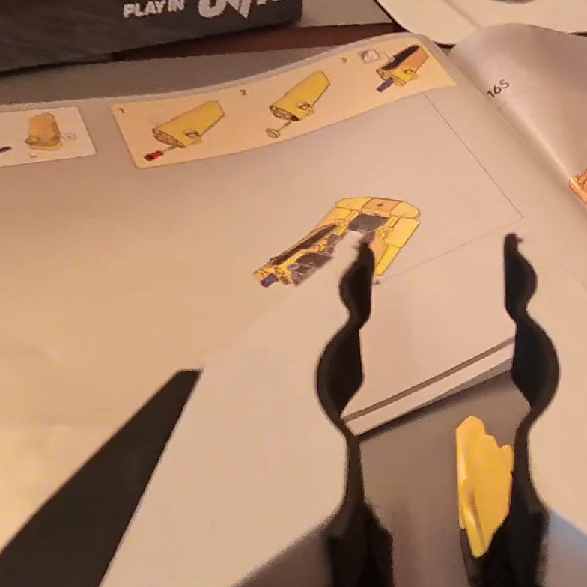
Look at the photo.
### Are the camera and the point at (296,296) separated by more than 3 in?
Yes.

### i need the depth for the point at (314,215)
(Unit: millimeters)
264 mm from the camera.

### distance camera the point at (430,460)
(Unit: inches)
It's 8.0 in away.

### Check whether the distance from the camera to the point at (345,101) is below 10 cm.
No.

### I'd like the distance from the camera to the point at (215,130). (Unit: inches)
Around 11.6 in.

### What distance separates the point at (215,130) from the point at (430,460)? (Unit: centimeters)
17.9 cm

